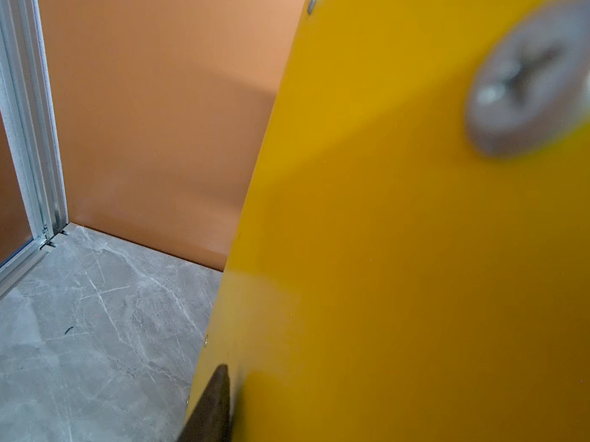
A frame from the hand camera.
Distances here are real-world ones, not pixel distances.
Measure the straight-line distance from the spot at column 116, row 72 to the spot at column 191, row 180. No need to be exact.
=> Around 6 in.
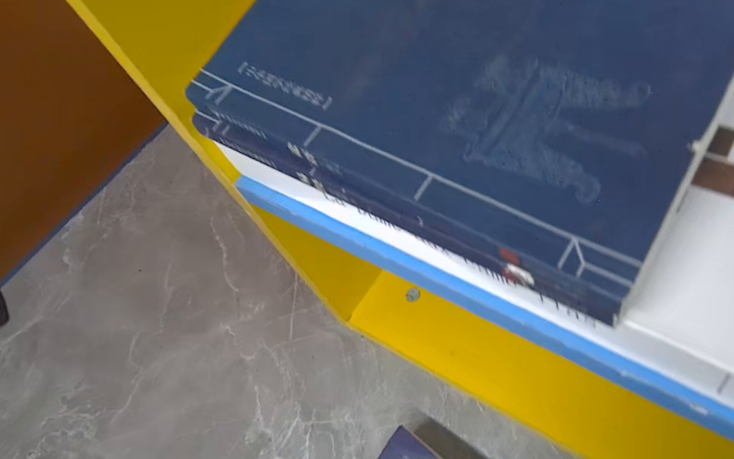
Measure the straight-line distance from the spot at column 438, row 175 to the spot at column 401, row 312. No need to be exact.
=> Around 8 in.
